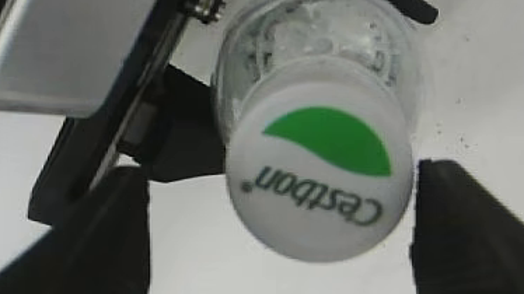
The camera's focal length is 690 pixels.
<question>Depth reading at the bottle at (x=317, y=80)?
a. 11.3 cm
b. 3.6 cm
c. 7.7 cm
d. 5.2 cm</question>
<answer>a. 11.3 cm</answer>
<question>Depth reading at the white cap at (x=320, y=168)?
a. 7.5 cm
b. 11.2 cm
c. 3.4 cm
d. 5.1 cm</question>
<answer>b. 11.2 cm</answer>
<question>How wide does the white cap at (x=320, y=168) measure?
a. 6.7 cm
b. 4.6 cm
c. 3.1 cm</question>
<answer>c. 3.1 cm</answer>
